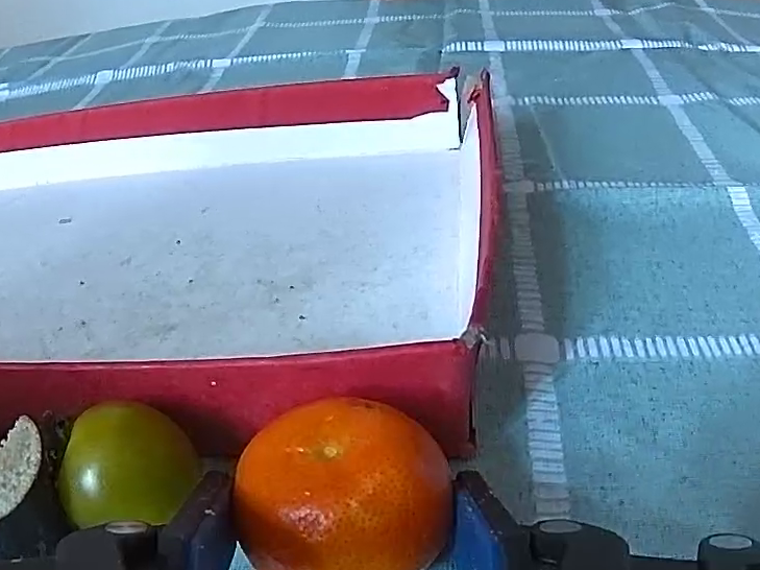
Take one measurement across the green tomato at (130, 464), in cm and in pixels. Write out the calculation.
Physical size ≈ 3.1 cm
Edges: (60, 464), (199, 464)
Size in the image = 199 − 60 = 139 px
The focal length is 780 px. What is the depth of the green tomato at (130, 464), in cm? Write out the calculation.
Depth = focal length × physical size ÷ size in the image = 780 × 3.1 ÷ 139 = 17.4 cm
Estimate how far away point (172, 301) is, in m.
0.262
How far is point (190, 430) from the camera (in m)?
0.181
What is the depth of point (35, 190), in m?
0.357
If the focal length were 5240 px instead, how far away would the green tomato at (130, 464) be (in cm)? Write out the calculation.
Depth = focal length × physical size ÷ size in the image = 5240 × 3.1 ÷ 139 = 116.9 cm
